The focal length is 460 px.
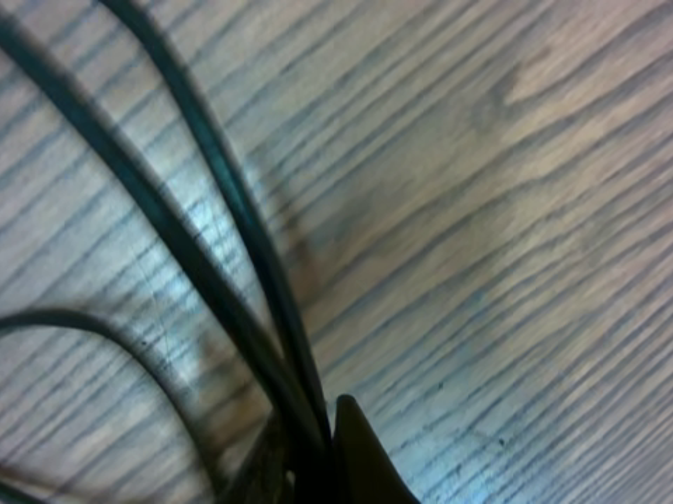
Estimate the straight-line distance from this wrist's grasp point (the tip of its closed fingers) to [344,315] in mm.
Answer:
41

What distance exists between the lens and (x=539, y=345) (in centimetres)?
13.8

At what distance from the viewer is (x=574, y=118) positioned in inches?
5.32

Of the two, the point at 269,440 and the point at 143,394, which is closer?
the point at 269,440

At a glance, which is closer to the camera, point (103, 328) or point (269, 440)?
point (269, 440)

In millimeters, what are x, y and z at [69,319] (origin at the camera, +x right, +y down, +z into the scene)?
(-76, 19, 127)

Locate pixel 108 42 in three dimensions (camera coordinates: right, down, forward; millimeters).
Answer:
(-63, -58, 124)

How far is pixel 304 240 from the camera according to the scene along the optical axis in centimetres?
13.1

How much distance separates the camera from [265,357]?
0.432 feet

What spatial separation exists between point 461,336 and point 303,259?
0.172 ft

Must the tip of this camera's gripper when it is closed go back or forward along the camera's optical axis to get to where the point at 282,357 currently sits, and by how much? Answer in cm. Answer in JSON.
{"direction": "forward", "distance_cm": 3.7}

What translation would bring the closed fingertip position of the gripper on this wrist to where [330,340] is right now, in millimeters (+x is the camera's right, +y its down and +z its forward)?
(0, -8, 38)

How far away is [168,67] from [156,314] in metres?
0.07

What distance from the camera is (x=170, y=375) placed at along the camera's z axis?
130 mm

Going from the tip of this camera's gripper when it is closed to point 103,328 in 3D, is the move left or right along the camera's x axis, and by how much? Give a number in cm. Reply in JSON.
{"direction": "left", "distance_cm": 6.5}

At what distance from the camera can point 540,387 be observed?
139 mm

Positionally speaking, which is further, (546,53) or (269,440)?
(546,53)

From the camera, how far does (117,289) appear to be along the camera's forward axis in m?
0.13

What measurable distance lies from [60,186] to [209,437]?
8.3 centimetres

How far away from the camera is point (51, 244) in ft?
0.41

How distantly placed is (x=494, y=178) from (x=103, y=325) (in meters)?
0.12

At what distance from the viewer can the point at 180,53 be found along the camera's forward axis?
12.5 cm

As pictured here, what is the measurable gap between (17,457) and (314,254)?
0.10 m

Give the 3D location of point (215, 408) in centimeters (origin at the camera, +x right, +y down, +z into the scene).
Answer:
(-3.5, 4.5, 13.2)

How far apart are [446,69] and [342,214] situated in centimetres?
5.2
